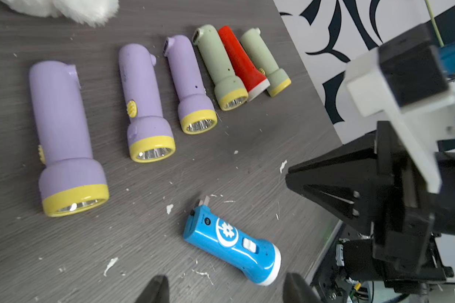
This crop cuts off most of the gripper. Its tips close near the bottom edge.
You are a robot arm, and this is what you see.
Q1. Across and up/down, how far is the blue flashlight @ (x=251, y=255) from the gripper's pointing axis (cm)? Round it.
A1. 3 centimetres to the right, then 14 centimetres down

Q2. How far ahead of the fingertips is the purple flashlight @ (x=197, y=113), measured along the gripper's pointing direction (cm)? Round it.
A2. 21 centimetres

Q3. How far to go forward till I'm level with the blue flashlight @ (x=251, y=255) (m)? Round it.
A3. 0.13 metres

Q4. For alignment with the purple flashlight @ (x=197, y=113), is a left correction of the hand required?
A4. yes

